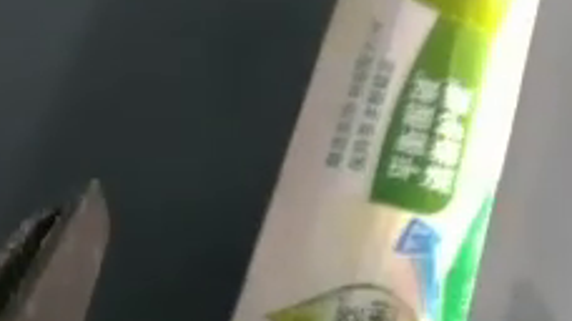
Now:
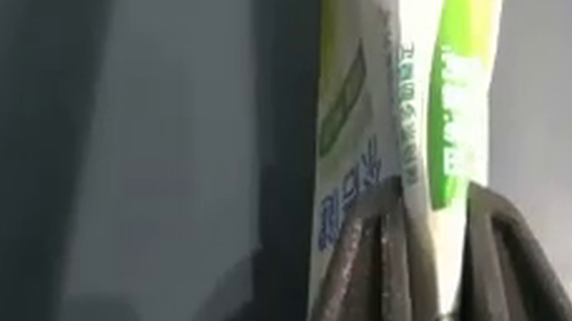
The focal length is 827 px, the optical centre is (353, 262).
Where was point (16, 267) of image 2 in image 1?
hidden
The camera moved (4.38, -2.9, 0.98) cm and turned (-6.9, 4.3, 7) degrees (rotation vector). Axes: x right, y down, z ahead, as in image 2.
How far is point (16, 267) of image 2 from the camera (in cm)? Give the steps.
Same point in image 1: hidden, so can't triangulate
Depth ≈ 17.7 cm
